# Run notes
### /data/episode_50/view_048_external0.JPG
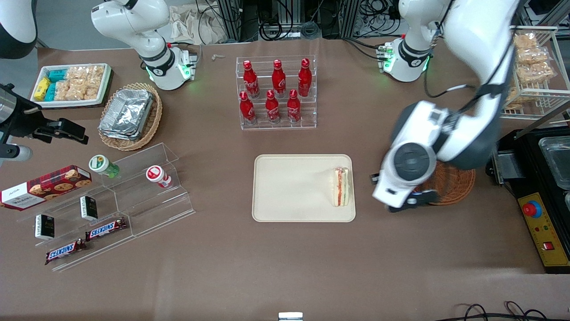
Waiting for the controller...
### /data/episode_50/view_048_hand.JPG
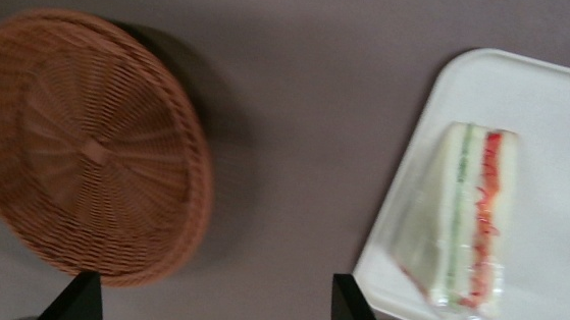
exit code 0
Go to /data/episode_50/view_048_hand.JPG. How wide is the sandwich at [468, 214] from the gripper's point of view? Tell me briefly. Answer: I'd put it at 85 millimetres.
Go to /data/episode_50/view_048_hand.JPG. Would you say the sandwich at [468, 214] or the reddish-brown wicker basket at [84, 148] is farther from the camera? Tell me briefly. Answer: It would be the reddish-brown wicker basket.
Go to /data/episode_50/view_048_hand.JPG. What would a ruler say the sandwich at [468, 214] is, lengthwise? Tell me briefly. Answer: Somewhere around 148 millimetres.
